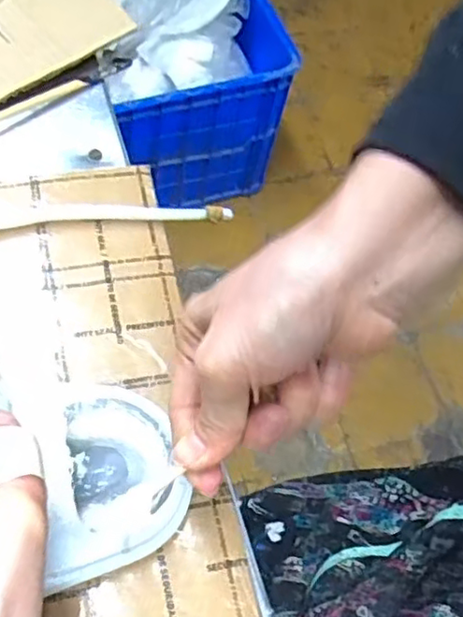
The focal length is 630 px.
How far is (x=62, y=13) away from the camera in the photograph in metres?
0.43

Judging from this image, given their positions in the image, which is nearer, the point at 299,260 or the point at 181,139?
the point at 299,260

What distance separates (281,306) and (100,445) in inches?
4.51

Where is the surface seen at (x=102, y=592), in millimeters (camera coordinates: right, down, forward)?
(-57, 127, 267)

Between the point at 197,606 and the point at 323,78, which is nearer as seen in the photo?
the point at 197,606

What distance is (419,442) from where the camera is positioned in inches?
46.62

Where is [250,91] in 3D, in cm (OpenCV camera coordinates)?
(2.7, -36.2, 114.4)

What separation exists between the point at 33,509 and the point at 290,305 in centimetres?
10.6

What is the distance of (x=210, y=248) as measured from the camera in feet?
4.35

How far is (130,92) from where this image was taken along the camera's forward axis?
44.46 inches

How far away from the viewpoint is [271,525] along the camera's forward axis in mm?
386

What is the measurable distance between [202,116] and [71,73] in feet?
2.54

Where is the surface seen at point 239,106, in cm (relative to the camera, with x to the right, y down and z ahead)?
(1.0, -34.7, 117.1)

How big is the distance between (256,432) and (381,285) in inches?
2.86

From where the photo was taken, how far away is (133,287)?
1.140 ft

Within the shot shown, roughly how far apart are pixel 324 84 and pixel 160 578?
4.979ft

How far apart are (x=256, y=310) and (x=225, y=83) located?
0.98m

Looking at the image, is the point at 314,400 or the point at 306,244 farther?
the point at 314,400

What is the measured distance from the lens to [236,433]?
0.24 metres

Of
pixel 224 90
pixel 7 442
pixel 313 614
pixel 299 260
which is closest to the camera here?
pixel 7 442

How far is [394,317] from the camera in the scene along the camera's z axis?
23.2 cm

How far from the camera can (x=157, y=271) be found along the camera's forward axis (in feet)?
1.17

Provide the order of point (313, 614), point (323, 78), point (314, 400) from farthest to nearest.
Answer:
point (323, 78), point (313, 614), point (314, 400)
